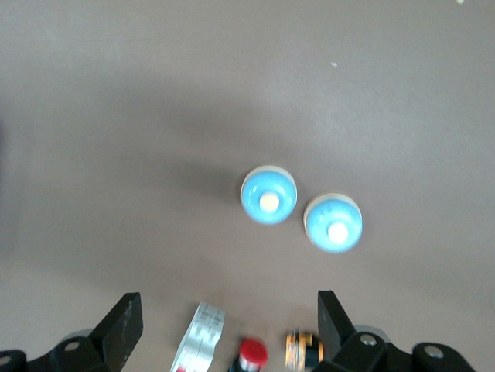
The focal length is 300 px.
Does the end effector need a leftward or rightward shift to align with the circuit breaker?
Left.
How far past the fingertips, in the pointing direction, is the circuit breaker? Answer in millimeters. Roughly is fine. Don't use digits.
One hundred sixty-eight millimetres.
